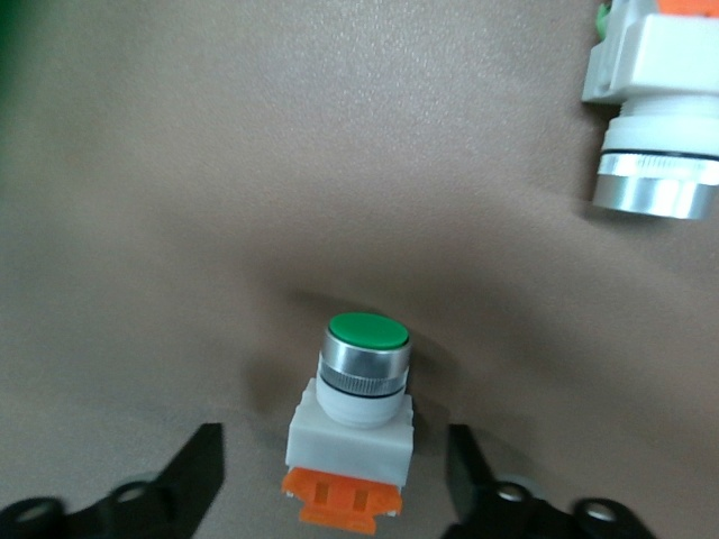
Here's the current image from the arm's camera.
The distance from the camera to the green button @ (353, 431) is 13.0cm.
